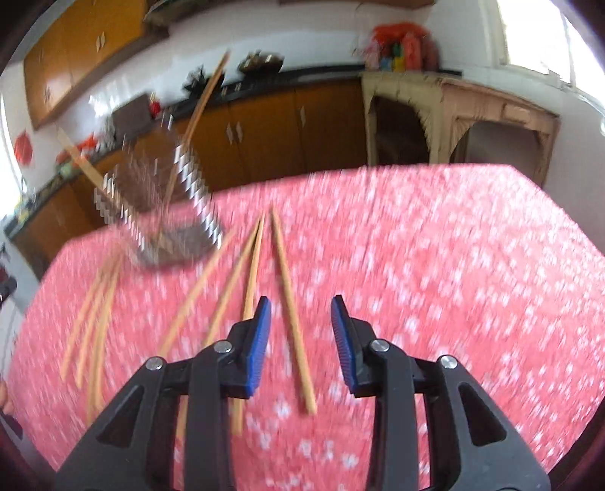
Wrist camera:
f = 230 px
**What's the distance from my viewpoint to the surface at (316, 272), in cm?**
23.0 centimeters.

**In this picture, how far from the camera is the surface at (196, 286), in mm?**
238 millimeters.

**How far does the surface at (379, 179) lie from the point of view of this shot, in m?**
0.358 meters.

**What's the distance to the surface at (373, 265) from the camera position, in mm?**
227 millimeters.

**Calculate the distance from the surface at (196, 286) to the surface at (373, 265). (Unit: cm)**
19.2 centimeters.

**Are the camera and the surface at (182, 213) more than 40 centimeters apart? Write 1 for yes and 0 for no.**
0

